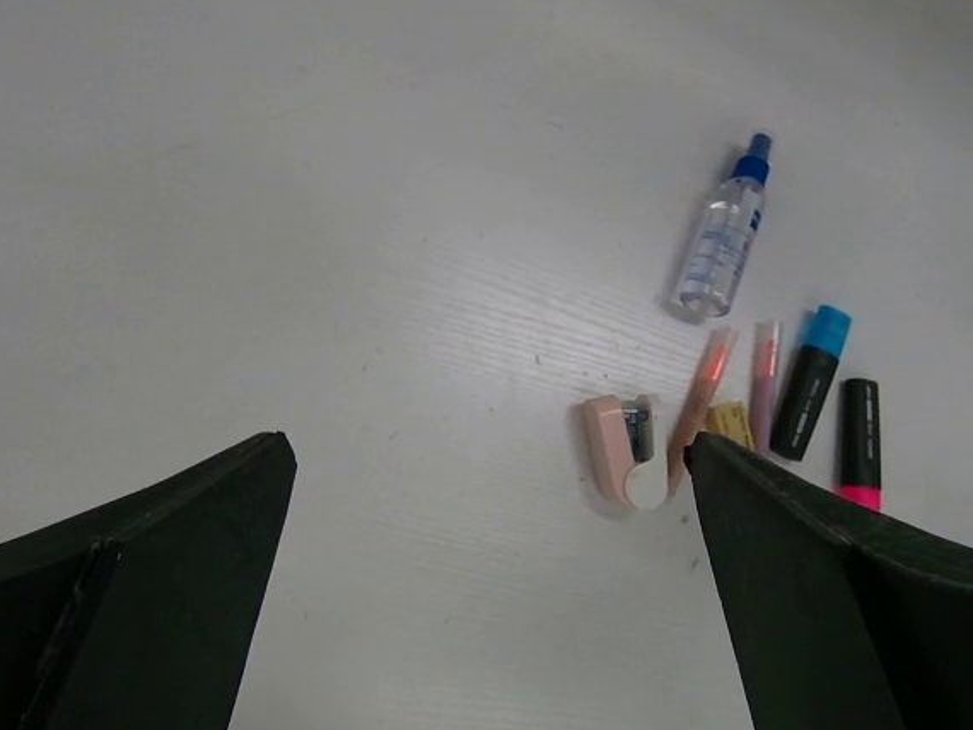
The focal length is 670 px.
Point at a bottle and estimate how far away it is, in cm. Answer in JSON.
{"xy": [714, 261], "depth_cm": 40.0}
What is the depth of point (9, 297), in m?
0.308
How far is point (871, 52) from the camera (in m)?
0.501
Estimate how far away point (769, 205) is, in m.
0.450
